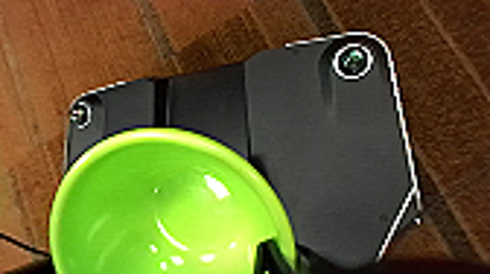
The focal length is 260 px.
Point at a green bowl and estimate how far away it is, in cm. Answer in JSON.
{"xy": [167, 205], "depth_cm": 16.1}
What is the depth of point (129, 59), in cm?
86.7
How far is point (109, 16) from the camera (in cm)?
90.2
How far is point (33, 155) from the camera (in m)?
0.973
